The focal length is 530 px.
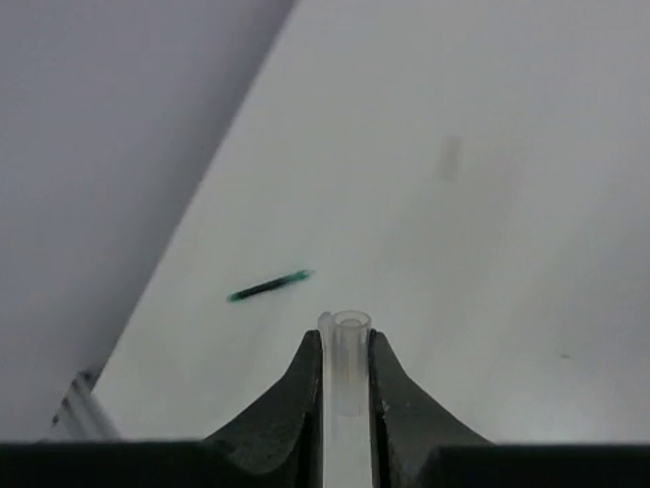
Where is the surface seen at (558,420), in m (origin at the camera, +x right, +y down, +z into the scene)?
(0.157, 0.119, 0.345)

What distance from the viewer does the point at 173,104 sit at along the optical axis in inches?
30.10

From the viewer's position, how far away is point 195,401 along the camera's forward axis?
59.1cm

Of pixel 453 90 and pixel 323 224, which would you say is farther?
pixel 323 224

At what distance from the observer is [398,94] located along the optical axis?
0.549 metres

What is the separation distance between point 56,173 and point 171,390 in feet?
1.024

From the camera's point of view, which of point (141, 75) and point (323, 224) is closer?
point (323, 224)

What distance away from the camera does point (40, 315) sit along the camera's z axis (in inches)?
29.11

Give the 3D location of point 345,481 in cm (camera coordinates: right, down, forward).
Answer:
(1.7, 19.9, 43.4)

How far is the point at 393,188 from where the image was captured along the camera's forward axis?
51.0cm

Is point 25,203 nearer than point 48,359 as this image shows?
Yes

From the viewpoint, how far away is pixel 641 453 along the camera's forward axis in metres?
0.033

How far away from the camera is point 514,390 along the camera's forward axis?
371mm

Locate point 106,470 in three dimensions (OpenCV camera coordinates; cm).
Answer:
(-1.4, 1.5, 3.4)

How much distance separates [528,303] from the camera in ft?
1.268

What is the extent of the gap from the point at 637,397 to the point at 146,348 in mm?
564

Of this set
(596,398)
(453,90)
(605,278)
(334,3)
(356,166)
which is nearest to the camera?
(596,398)

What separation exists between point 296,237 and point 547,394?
0.307 m

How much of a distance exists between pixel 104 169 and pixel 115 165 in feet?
0.050

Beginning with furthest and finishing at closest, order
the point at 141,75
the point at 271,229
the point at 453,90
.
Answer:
the point at 141,75
the point at 271,229
the point at 453,90

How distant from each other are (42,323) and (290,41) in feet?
1.668

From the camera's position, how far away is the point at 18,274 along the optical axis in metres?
0.705

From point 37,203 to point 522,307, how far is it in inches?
23.66
